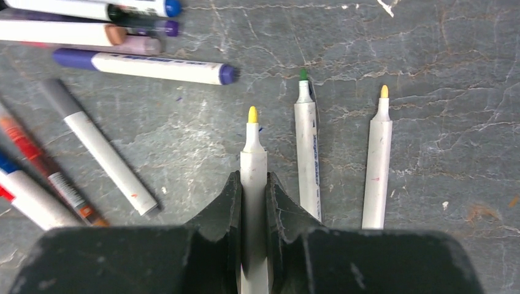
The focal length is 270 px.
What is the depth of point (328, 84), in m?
0.164
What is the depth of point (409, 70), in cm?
15.6
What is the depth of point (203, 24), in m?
0.168
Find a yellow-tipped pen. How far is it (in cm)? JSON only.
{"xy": [253, 160], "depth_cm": 12.3}
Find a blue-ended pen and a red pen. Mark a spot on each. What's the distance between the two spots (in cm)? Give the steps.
Blue-ended pen: at (30, 199), depth ≈ 20.0 cm
Red pen: at (24, 144), depth ≈ 19.5 cm
Gap in the image plane ≈ 4.2 cm
Depth gap = 20.0 − 19.5 = 0.5 cm
Distance = √(gap in the image plane² + depth gap²) = √(4.2² + 0.5²) = 4.2 cm
